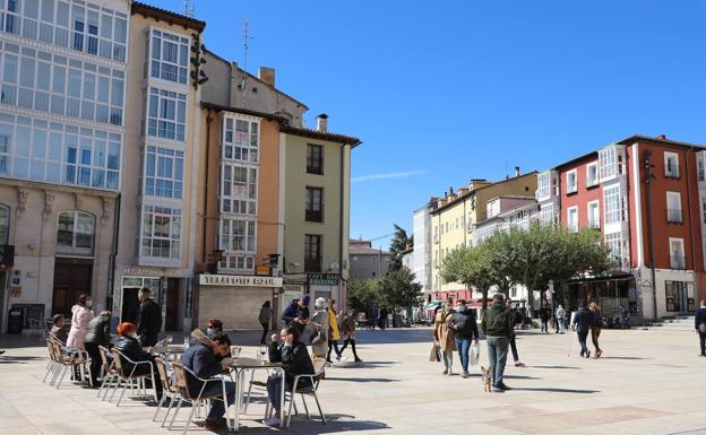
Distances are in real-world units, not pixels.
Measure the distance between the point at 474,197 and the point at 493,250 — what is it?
22889 mm

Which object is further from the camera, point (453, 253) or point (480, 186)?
point (480, 186)

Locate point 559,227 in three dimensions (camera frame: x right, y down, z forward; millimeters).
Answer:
(14134, 697, 44656)

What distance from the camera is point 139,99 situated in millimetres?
31844

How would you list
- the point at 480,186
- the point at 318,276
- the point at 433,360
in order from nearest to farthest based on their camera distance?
the point at 433,360
the point at 318,276
the point at 480,186

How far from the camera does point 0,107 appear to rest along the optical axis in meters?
27.4

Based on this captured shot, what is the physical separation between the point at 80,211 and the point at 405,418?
24932 mm

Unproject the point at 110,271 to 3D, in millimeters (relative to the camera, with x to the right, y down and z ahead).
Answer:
(-11218, 2510, 30156)

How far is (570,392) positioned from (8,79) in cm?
2635

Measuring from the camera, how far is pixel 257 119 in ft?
120

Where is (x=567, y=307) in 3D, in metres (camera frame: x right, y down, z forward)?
(15.72, 6.64, 47.84)

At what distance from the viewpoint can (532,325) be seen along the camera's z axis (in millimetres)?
40375

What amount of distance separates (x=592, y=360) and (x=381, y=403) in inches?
394

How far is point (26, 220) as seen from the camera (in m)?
27.9

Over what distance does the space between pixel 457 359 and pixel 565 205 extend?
36779 millimetres

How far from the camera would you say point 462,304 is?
43.9 feet

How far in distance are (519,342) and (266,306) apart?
10.1 meters

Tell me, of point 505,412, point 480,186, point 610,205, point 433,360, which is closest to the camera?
point 505,412

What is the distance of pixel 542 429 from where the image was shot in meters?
7.68

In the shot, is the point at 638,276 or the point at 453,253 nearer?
the point at 638,276

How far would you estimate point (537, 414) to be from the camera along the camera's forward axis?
8805mm

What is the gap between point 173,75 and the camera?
32.8 meters

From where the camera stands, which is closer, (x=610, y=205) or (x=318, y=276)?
(x=318, y=276)
